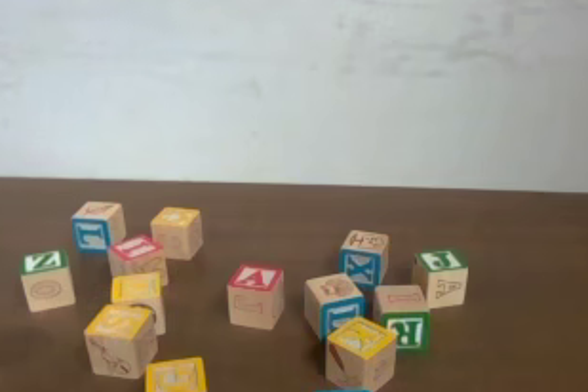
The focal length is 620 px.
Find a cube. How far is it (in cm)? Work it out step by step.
Position in the image: (333, 295)
Endpoints: (304, 316), (354, 287)
Apparent size = sqrt((354 - 304)^2 + (316 - 287)^2) = 58 px
Real size ≈ 4.0 cm
Depth = focal length * real size / apparent size = 620 * 4.0 / 58 = 42.8 cm
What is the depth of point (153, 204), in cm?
59.9
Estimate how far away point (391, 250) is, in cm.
52.4
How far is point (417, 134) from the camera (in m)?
0.622
